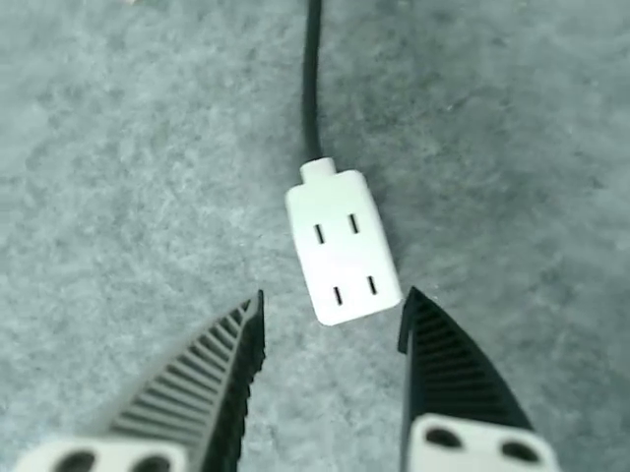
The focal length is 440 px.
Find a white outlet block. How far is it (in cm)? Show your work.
Location: (343, 246)
Opposite edges: (316, 161), (362, 316)
Size in pixels = √((362 - 316)² + (316 - 161)²) = 162 px
Real size ≈ 5.4 cm
Depth = focal length × real size / size in pixels = 440 × 5.4 / 162 = 14.7 cm
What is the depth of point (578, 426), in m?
0.172
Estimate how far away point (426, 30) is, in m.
0.157
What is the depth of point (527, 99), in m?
0.157
